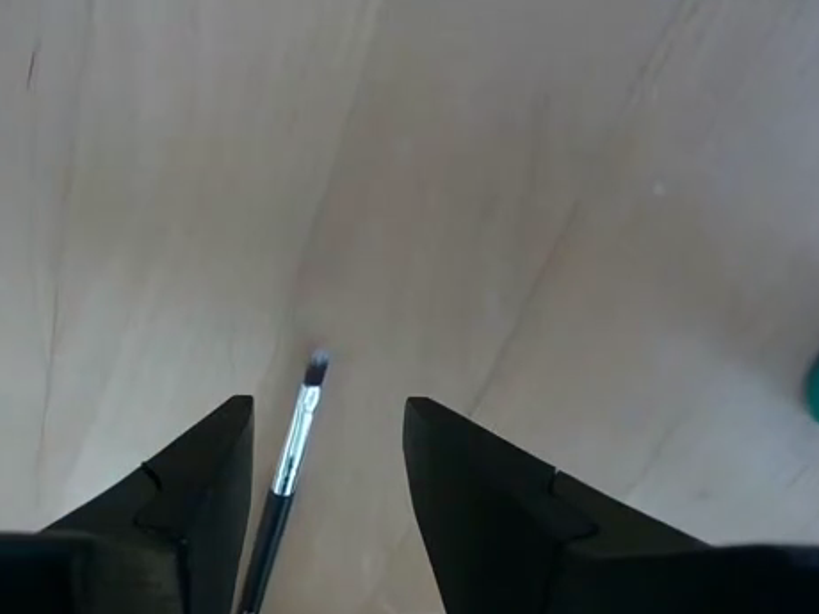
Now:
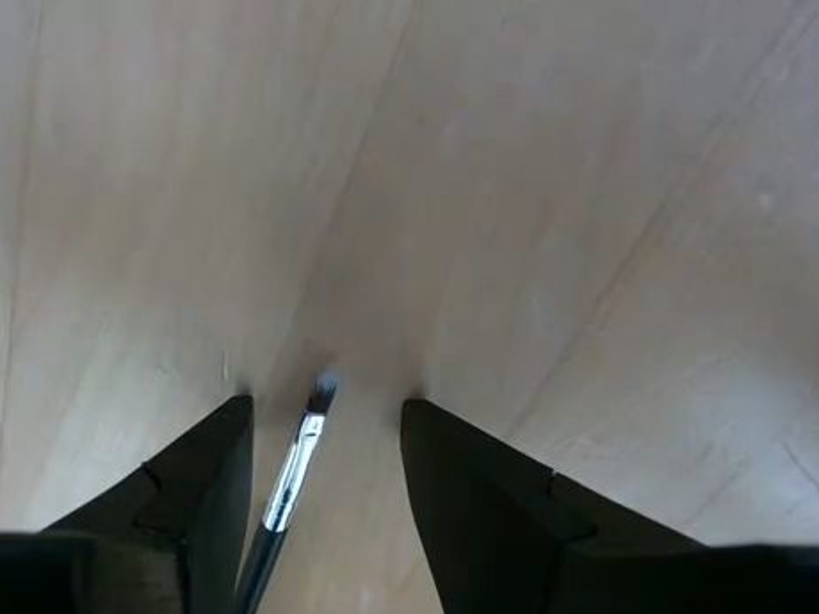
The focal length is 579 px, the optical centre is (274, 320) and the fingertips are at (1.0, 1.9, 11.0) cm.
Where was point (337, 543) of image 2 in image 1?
[337, 507]
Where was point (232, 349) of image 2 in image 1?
[237, 339]
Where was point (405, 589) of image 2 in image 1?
[399, 550]
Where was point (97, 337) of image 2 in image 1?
[123, 335]
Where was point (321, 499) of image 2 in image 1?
[321, 467]
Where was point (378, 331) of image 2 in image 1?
[357, 318]
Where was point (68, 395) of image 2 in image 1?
[99, 387]
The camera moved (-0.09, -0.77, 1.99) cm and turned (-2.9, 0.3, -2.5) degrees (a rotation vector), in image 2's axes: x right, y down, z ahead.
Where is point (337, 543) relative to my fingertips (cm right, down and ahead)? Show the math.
Match in image 1: (337, 507)
Lens distortion: small
Corrected for the turn = (337, 507) rotated by (2.9, -0.3, 2.5) degrees = (326, 477)
Parallax in y = 477 - 543 = -66 px
Pixels from centre = 477 - 320 = 157 px
Depth = (focal length * move down - pixels from centre * move ahead) / parallax = (579 * (-0.77) - 157 * 1.99) / (-66) = (-445.83 - 312.43) / (-66) = -758.26 / (-66) = 11.5 cm
Right of the camera = (x - centre x) * depth / focal length = (337 - 274) * 11.5 / 579 = 1.3 cm
Down from the camera = (y - centre y) * depth / focal length = (543 - 320) * 11.5 / 579 = 4.4 cm
Offset = (right, down, depth) - fingertips = (1.3, 4.4, 11.5) - (1.0, 1.9, 11.0) = (0.3, 2.5, 0.5) cm
Between the fingers? no
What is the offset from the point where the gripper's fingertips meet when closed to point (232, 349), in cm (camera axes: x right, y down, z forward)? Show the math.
Match in image 1: (237, 339)
Lens distortion: small
Corrected for the turn = (237, 339) rotated by (2.9, -0.3, 2.5) degrees = (234, 308)
Parallax in y = 308 - 349 = -41 px
Pixels from centre = 308 - 320 = -12 px
Depth = (focal length * move down - pixels from centre * move ahead) / parallax = (579 * (-0.77) - (-12) * 1.99) / (-41) = (-445.83 - (-23.88)) / (-41) = -421.95 / (-41) = 10.3 cm
Right of the camera = (x - centre x) * depth / focal length = (232 - 274) * 10.3 / 579 = -0.7 cm
Down from the camera = (y - centre y) * depth / focal length = (349 - 320) * 10.3 / 579 = 0.5 cm
Offset = (right, down, depth) - fingertips = (-0.7, 0.5, 10.3) - (1.0, 1.9, 11.0) = (-1.7, -1.4, -0.7) cm
Between the fingers? maybe
